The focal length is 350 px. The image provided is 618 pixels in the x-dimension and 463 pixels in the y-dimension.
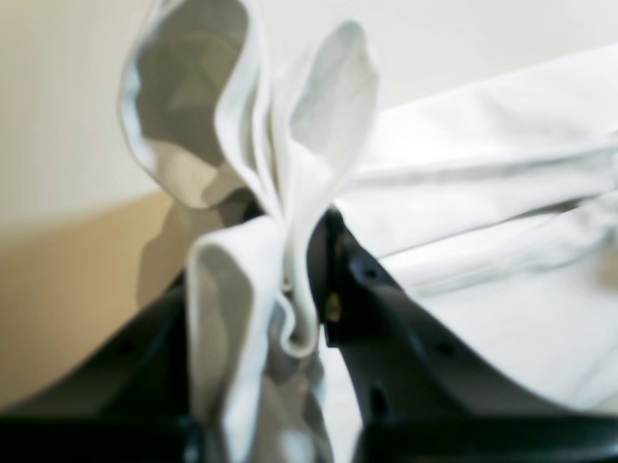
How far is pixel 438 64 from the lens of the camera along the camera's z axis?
0.879 feet

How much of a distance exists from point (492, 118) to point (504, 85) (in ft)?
0.125

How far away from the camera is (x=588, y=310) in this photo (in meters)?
0.226

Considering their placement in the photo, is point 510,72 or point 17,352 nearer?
point 17,352

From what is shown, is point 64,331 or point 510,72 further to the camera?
point 510,72

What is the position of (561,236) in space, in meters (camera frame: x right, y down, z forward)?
(0.159, 0.003, 0.228)

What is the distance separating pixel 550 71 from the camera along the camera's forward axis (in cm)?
28.0

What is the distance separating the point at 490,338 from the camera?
21.2cm

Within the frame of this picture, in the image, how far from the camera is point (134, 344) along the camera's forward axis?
0.066m

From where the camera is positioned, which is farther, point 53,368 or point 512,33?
point 512,33

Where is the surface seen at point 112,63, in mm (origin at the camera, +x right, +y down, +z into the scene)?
(-131, -112, 227)

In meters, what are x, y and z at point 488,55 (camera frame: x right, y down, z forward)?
(0.138, -0.136, 0.278)

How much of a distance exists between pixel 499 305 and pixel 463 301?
0.024m

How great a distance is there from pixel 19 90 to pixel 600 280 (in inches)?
15.32

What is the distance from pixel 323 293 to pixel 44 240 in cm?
17.6

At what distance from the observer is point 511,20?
0.294 metres

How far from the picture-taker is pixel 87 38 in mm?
229

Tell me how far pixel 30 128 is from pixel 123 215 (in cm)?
8.1

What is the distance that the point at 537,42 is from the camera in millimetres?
291

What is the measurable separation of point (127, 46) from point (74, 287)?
0.536 ft

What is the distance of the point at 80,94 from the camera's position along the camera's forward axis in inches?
8.52
